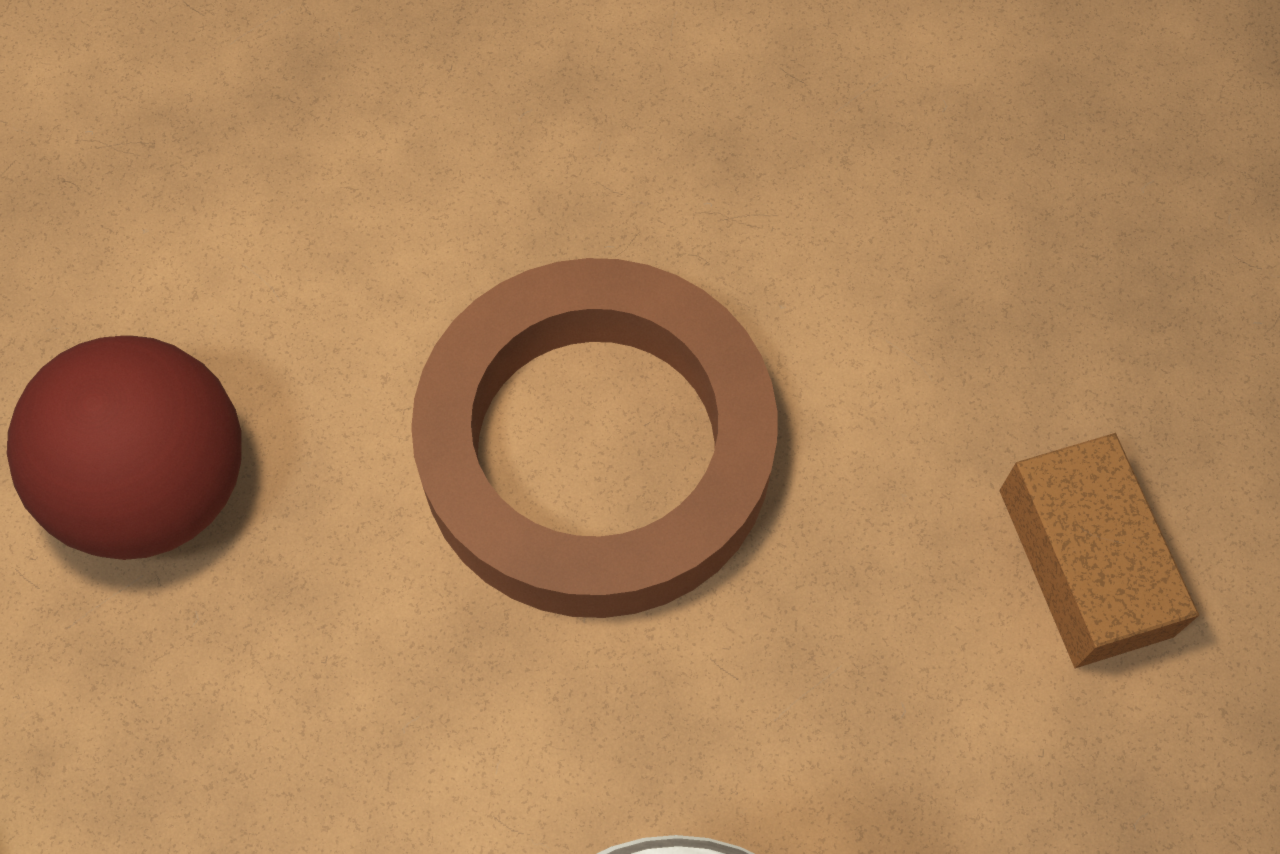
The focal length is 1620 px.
the box at [1097, 550] further than 270 millimeters from cam
yes
Distance from the ball at [124, 447] to the box at [1097, 550]?
282 millimeters
distance from the spot at pixel [176, 581] to the spot at pixel [898, 665]?
224 millimeters
What distance is the ball at [124, 447] from the camera at?
450 millimeters
which is deeper the spot at pixel [177, 245] or the spot at pixel [122, 374]
the spot at pixel [177, 245]
What's the distance from my viewpoint to the spot at pixel [430, 425]?
496 millimeters
